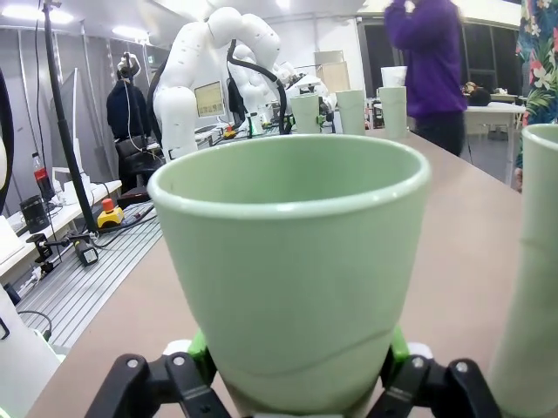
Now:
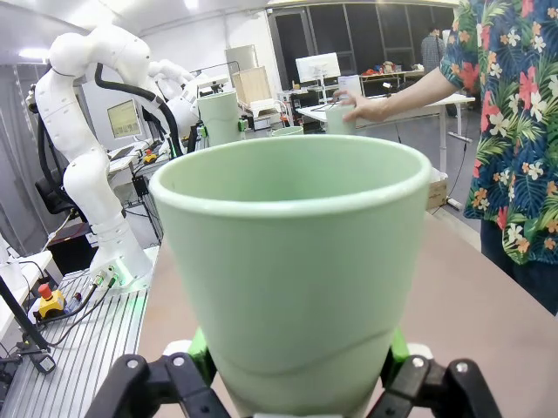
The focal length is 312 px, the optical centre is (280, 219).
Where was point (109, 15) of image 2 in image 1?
[204, 5]
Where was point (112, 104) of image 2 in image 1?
[199, 85]
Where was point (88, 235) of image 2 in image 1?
hidden
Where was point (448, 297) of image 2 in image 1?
[468, 207]
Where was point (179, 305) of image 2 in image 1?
hidden
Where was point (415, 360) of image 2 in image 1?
on the gripper
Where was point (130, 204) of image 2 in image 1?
hidden
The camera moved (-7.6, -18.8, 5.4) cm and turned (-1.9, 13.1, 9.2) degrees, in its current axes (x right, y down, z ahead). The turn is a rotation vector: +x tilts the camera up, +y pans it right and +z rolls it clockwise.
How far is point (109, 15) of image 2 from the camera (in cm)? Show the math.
In image 1: (204, 5)
Lens distortion: too large to triangulate
Depth by eye: about 353.5 cm
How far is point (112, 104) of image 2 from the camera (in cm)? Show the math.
In image 1: (199, 85)
Lens distortion: too large to triangulate
Depth by eye: about 301.0 cm
